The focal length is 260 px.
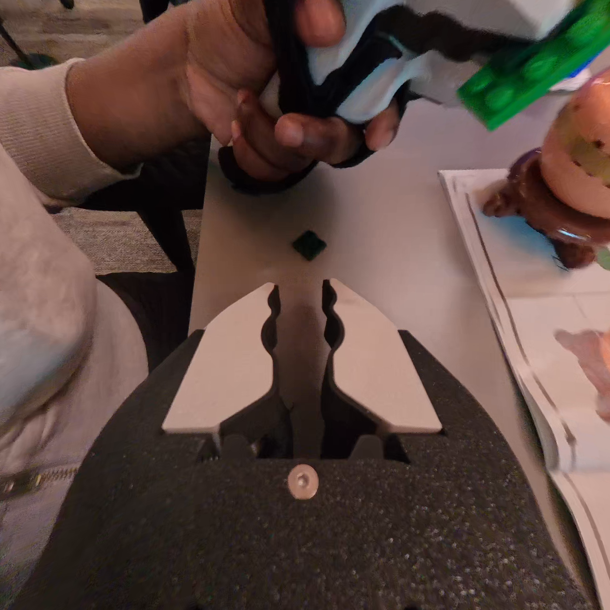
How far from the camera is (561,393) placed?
5.32 inches

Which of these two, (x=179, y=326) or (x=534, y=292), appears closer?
(x=534, y=292)

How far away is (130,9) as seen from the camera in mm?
1490

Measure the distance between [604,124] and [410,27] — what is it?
11.0 centimetres

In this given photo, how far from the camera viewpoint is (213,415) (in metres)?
0.07

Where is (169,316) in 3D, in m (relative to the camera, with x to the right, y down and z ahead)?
(-0.147, 0.013, 0.276)

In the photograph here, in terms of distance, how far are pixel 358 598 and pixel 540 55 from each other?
10.9 centimetres

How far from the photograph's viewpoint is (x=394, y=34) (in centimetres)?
9.0

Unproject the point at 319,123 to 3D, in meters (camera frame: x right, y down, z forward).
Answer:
(0.006, -0.076, 0.107)

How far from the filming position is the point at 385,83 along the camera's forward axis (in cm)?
10.1

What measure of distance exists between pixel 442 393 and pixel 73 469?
0.652 ft

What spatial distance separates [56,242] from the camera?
15.2 cm

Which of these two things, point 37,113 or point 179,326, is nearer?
point 37,113

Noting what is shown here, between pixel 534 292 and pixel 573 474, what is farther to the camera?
pixel 534 292

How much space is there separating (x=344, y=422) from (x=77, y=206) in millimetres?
330

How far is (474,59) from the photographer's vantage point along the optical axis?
72mm

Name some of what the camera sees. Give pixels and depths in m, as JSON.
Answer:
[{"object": "grey table", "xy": [379, 214], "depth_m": 0.182}, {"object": "open instruction booklet", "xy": [528, 330], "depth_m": 0.154}, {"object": "green plate", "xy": [534, 66], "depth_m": 0.056}]

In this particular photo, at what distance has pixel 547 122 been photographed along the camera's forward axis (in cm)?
22.0
